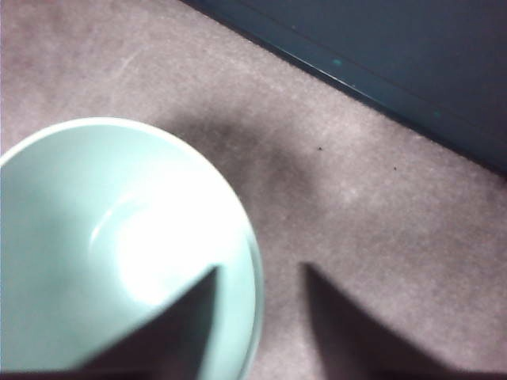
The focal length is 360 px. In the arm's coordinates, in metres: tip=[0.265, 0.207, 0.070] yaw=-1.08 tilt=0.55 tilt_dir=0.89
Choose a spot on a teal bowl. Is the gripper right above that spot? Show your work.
Teal bowl: at (119, 215)
Where the gripper would land: (262, 274)
Offset right in the picture ≈ -0.075 m
Offset up in the picture ≈ 0.021 m
Picture right, in the arm's axes = (cos(yaw), sin(yaw)) = (cos(-1.08), sin(-1.08)) = (0.471, -0.882)
Picture up, in the arm's axes = (-sin(yaw), cos(yaw)) = (0.882, 0.471)
Move = offset right × picture right + offset up × picture up = -0.075 × (0.471, -0.882) + 0.021 × (0.882, 0.471) = (-0.017, 0.076) m
Goal = tip + move = (0.265, 0.207) + (-0.017, 0.076) = (0.248, 0.283) m
Distance to move = √((-0.017)² + 0.076²) = 0.078 m
Lined up (within 0.02 m)? 0.078 ≥ 0.02, so no
